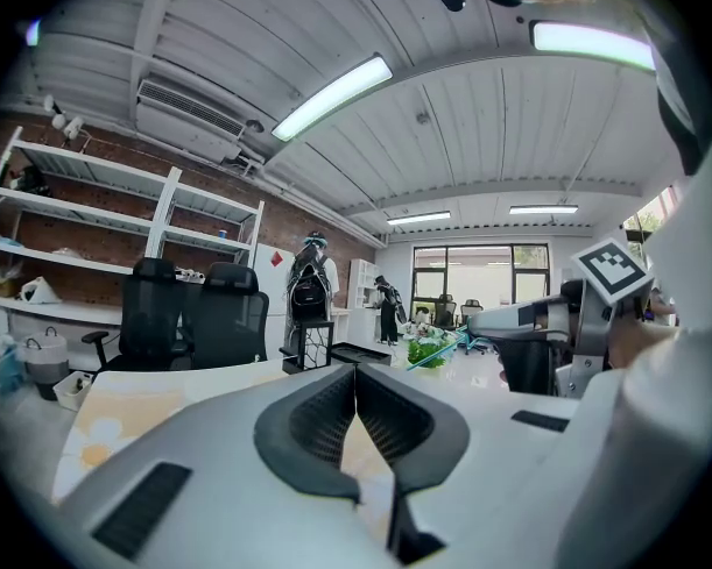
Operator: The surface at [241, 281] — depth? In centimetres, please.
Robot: about 98.4 cm
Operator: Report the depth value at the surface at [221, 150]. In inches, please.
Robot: about 56.3 in
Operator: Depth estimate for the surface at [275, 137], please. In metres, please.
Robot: about 1.671 m
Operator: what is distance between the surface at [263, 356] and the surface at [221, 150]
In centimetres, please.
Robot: about 229.2 cm
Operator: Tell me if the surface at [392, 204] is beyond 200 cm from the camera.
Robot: yes
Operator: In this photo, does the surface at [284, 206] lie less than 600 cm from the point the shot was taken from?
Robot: yes
